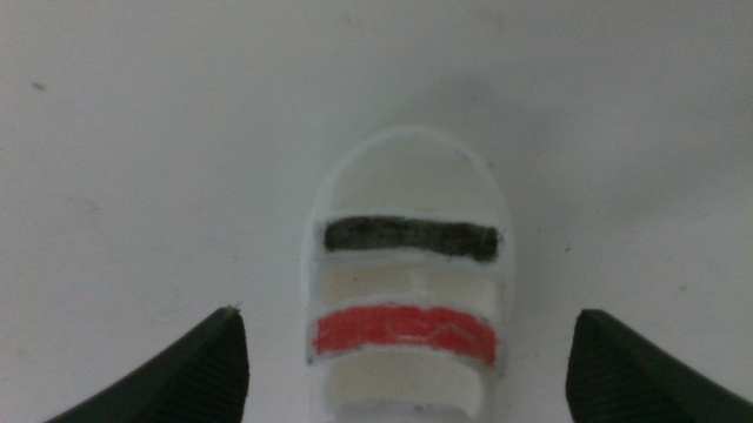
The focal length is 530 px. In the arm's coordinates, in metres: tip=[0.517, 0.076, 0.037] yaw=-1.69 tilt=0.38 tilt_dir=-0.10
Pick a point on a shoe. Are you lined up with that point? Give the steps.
Shoe: at (406, 282)
Spot straight below the gripper: (401, 355)
Offset right in the picture ≈ 0.002 m
Offset up in the picture ≈ 0.015 m
Picture right, in the arm's axes = (cos(yaw), sin(yaw)) = (cos(-1.69), sin(-1.69)) = (-0.119, -0.993)
Picture up, in the arm's axes = (-sin(yaw), cos(yaw)) = (0.993, -0.119)
Move = offset right × picture right + offset up × picture up = 0.002 × (-0.119, -0.993) + 0.015 × (0.993, -0.119) = (0.015, -0.004) m
New position = tip + move = (0.517, 0.076) + (0.015, -0.004) = (0.532, 0.072) m
Distance to move = √(0.015² + (-0.004)²) = 0.016 m
Lined up (within 0.02 m)? 0.016 < 0.02, so yes
